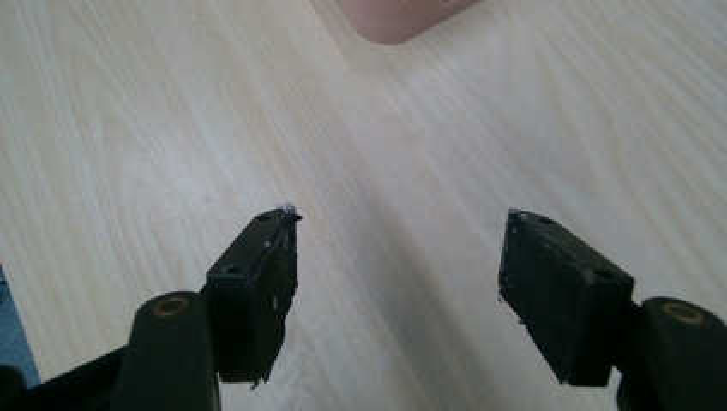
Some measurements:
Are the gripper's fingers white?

No, they're black.

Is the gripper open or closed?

Open.

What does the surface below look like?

Light wood grain.

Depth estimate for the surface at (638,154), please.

Around 15.7 centimetres.

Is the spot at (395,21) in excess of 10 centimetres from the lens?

Yep.

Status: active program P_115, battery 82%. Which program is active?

P_115

